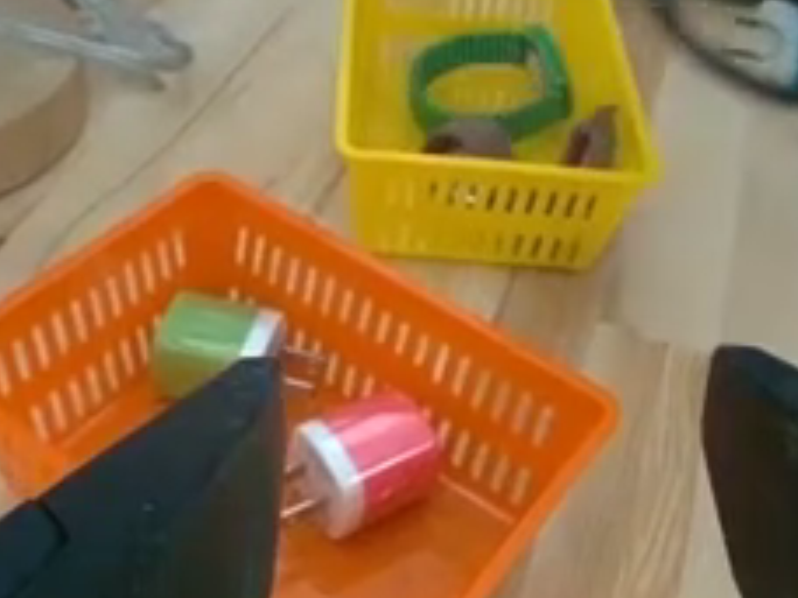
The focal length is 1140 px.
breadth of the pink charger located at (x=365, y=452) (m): 0.041
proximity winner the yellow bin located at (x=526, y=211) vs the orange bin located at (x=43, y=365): orange bin
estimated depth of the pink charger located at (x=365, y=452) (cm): 31.8
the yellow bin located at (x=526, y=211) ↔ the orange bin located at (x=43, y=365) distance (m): 0.174
